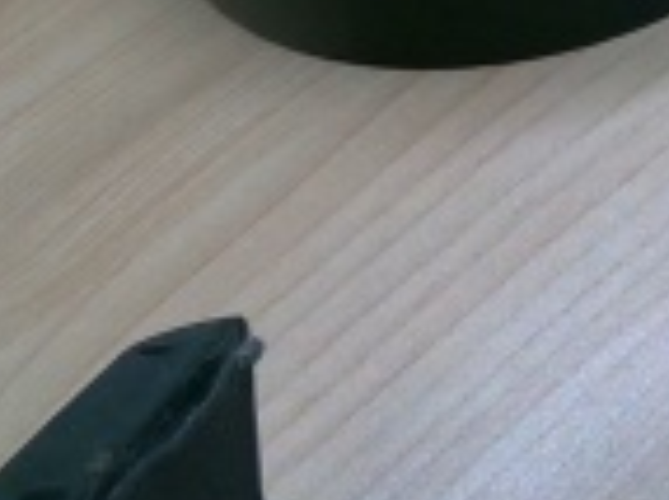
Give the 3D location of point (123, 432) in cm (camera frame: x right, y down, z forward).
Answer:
(-1.6, 1.4, 8.1)

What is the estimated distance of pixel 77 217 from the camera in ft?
0.650

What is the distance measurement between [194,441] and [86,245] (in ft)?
0.365

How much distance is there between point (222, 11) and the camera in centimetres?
22.3

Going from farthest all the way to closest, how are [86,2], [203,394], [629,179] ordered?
[86,2] > [629,179] > [203,394]

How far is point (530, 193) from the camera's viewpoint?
173 mm

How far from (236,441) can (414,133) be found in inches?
4.04

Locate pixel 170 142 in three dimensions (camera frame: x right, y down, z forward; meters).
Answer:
(-0.030, -0.020, 0.205)

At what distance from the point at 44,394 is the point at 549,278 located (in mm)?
84

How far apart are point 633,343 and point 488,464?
0.029m

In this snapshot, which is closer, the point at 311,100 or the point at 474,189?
the point at 474,189

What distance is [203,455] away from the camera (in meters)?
0.090

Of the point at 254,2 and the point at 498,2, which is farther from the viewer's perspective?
the point at 254,2

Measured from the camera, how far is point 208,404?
0.091 meters

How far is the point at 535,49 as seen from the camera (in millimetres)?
191

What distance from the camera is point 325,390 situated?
15.9cm

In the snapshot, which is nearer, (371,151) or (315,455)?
(315,455)

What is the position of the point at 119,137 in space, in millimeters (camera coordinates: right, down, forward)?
(-40, -21, 209)

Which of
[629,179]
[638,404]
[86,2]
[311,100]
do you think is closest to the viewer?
[638,404]

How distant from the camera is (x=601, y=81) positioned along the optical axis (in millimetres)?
186

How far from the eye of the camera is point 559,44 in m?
0.191
